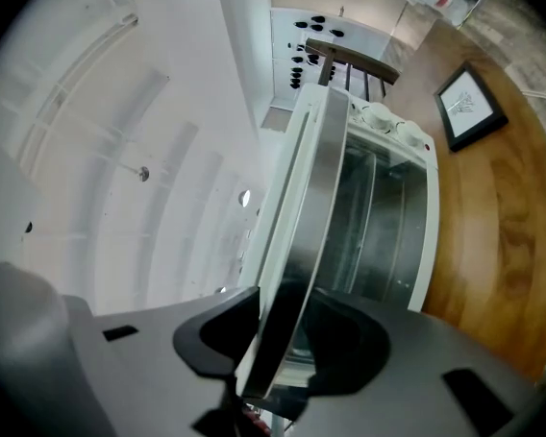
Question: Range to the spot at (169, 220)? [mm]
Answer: The z-distance from the camera to the spot at (169, 220) is 3249 millimeters.

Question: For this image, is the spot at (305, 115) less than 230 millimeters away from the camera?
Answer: Yes

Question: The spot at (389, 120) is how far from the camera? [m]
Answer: Along the camera's viewing axis, the spot at (389, 120) is 0.146 meters out.

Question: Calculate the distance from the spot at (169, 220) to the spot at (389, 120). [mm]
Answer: The actual distance between the spot at (169, 220) and the spot at (389, 120) is close to 4158 millimeters.

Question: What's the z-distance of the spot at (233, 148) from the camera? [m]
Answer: In camera coordinates, the spot at (233, 148) has a depth of 3.793 meters.

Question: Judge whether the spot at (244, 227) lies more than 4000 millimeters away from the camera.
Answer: Yes

